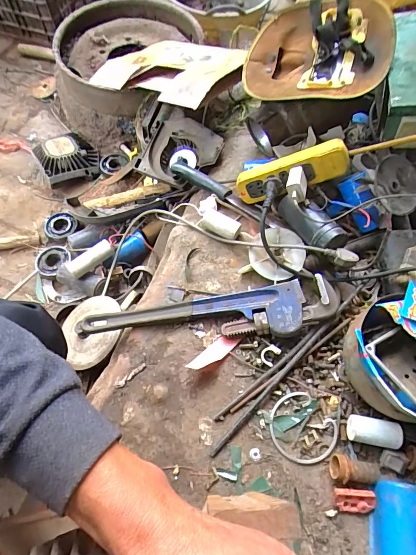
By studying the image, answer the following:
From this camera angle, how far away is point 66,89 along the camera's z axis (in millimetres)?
1041

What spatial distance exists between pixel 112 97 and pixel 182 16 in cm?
37.7

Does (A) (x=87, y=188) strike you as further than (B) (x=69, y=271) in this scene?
Yes

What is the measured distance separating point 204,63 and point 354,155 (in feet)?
1.493

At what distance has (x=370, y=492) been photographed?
0.485m

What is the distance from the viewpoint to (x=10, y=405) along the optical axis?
0.748ft

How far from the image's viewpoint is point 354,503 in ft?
1.594

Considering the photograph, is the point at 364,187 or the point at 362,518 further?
the point at 364,187

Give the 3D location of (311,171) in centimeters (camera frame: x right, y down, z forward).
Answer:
(17.2, -17.7, 61.2)

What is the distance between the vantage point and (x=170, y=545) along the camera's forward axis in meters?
0.199

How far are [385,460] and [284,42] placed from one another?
0.695 m

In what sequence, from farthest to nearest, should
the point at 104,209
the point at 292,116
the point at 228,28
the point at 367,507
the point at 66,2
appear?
the point at 66,2 > the point at 228,28 > the point at 104,209 > the point at 292,116 > the point at 367,507

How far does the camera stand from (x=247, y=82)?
67.8 centimetres

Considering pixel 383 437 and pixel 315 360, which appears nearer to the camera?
pixel 383 437

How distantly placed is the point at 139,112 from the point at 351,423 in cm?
81.3

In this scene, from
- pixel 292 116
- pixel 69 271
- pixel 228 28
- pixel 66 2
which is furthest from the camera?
pixel 66 2

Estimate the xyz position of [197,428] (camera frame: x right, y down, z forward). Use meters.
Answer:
(-0.016, 0.224, 0.542)

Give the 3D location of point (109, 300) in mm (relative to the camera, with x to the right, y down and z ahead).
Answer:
(-199, 47, 738)

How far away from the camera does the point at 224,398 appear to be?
55.8 cm

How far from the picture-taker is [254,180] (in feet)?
2.169

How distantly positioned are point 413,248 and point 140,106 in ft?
2.239

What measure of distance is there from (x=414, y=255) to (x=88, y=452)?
54.7 centimetres

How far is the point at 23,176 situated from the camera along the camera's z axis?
3.326 ft
